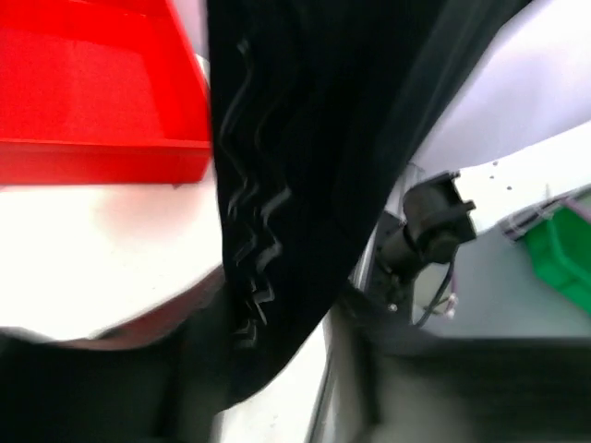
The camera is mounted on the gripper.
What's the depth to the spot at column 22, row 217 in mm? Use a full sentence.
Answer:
The range from the camera to the spot at column 22, row 217 is 347mm.
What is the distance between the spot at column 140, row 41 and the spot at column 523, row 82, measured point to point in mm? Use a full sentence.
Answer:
The segment joining the spot at column 140, row 41 and the spot at column 523, row 82 has a length of 633mm.
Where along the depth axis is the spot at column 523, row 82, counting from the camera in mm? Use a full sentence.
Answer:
The picture puts the spot at column 523, row 82 at a depth of 573mm.
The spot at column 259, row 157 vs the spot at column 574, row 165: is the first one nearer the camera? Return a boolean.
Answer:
True
